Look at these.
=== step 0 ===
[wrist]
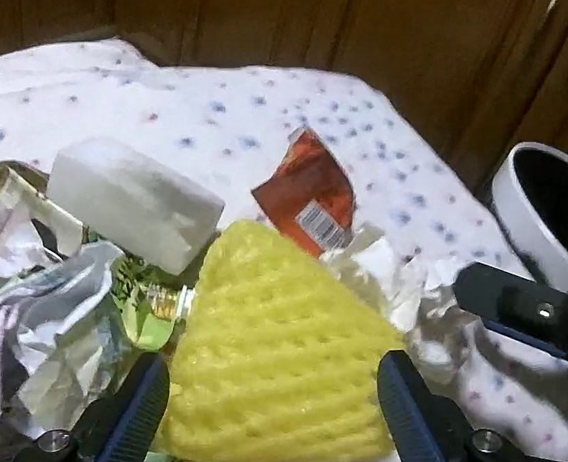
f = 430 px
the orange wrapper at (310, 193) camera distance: 22.3 cm
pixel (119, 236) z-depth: 18.0 cm
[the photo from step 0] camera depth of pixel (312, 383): 11.4 cm
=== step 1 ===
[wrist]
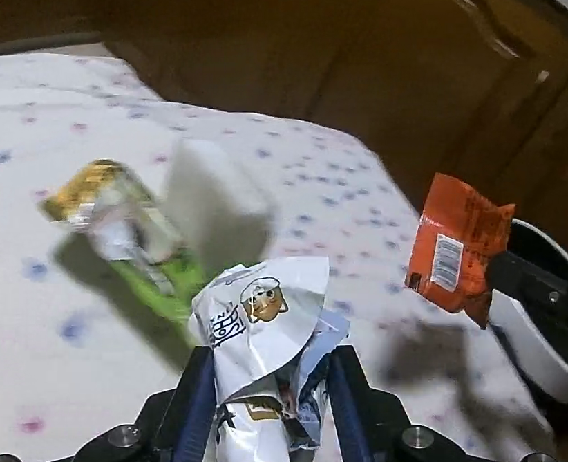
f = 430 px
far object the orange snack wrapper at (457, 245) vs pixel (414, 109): pixel (414, 109)
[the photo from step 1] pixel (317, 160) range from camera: 37.5 cm
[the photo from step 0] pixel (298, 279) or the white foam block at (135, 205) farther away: the white foam block at (135, 205)
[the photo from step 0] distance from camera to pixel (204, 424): 10.5 cm
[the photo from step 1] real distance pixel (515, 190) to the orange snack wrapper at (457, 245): 55.2 cm
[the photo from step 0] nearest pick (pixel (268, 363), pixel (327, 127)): pixel (268, 363)
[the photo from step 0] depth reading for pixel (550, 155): 36.6 cm
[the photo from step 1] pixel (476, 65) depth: 63.0 cm
